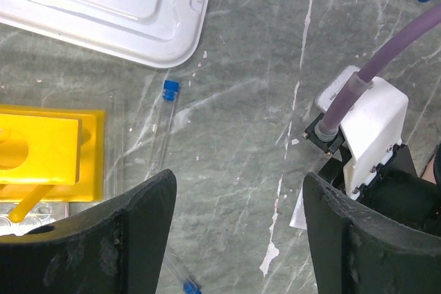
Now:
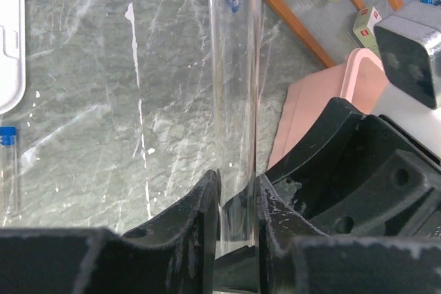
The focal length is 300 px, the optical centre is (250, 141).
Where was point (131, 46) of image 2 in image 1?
[304, 21]
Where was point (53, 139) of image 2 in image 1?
[206, 104]
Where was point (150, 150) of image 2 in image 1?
[294, 141]
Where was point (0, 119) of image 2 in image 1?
[167, 73]
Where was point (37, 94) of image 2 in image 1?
[205, 55]
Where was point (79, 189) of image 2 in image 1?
[217, 164]
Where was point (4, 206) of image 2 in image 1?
[150, 161]
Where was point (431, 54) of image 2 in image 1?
out of view
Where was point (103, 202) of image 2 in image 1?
[235, 184]
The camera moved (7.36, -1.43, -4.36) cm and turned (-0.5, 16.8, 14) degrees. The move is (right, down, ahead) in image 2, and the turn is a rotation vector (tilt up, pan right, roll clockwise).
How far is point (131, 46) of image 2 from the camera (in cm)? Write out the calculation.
In image 1: (304, 21)
Lens distortion: small
Corrected for the turn = (304, 21) rotated by (0.5, -16.8, -14) degrees = (185, 19)
Parallax in x = 185 − 131 = 54 px
Pixels from centre = 185 − 250 = -65 px
Depth = (focal length × move right − pixels from centre × move ahead) ÷ parallax = (300 × 7.36 − (-65) × (-4.36)) ÷ 54 = (2208 − 283.4) ÷ 54 = 1924.6 ÷ 54 = 35.6 cm
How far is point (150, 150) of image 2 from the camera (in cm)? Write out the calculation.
In image 1: (294, 141)
Lens distortion: small
Corrected for the turn = (294, 141) rotated by (0.5, -16.8, -14) degrees = (205, 139)
Parallax in x = 205 − 150 = 55 px
Pixels from centre = 205 − 250 = -45 px
Depth = (focal length × move right − pixels from centre × move ahead) ÷ parallax = (300 × 7.36 − (-45) × (-4.36)) ÷ 55 = (2208 − 196.2) ÷ 55 = 2011.8 ÷ 55 = 36.6 cm
